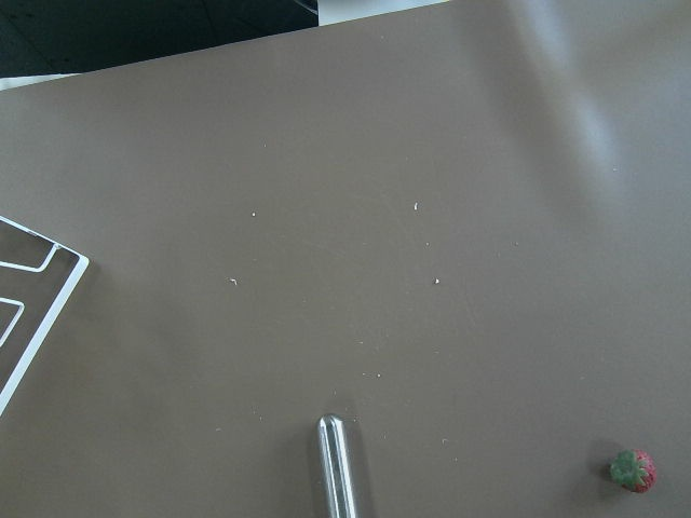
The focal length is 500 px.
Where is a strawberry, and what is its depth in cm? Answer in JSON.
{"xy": [632, 469], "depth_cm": 38.8}
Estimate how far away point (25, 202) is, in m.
0.451
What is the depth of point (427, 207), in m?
0.458
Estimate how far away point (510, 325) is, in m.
0.436
